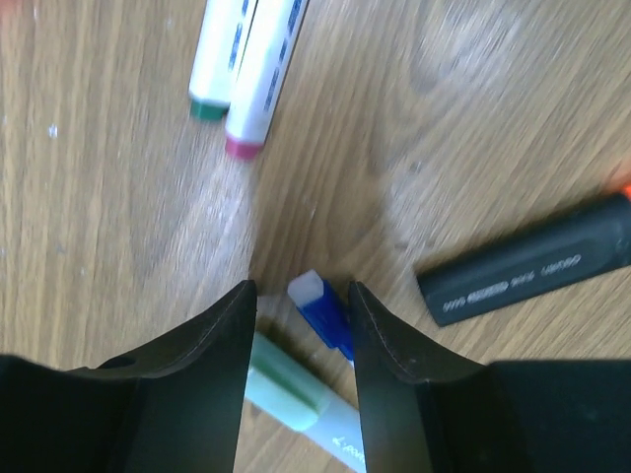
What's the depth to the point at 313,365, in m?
approx. 0.17 m
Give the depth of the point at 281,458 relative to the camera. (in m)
approx. 0.19 m
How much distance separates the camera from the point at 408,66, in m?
approx. 0.12 m
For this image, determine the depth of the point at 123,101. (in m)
approx. 0.13 m
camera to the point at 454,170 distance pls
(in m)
approx. 0.13 m
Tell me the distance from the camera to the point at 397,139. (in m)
approx. 0.13 m
